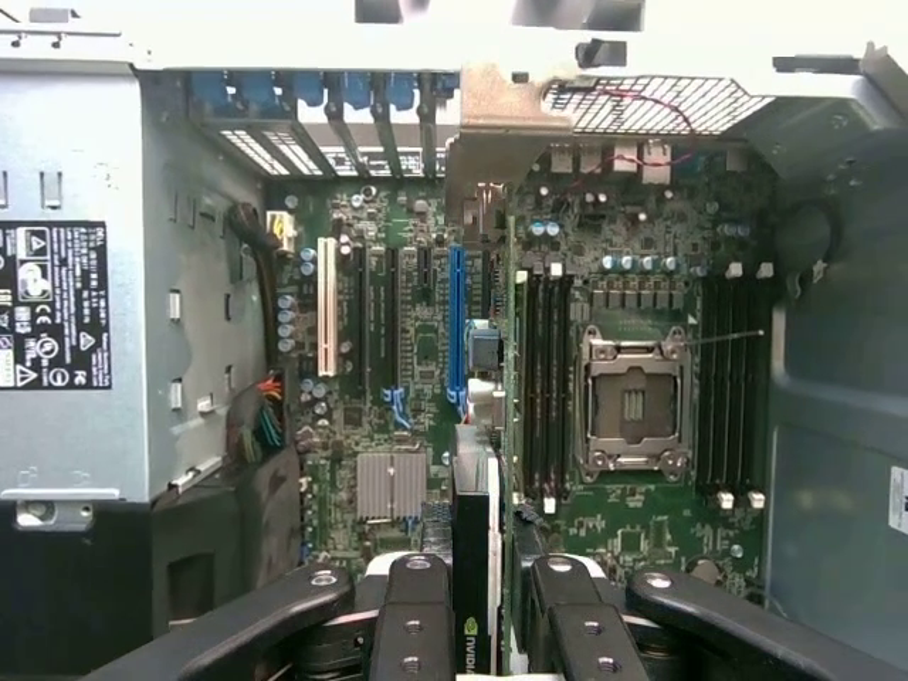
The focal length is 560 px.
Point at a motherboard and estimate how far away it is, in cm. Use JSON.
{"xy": [585, 322], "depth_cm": 36.3}
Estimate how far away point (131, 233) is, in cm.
21.1
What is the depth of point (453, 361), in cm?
35.5
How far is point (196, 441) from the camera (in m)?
0.260
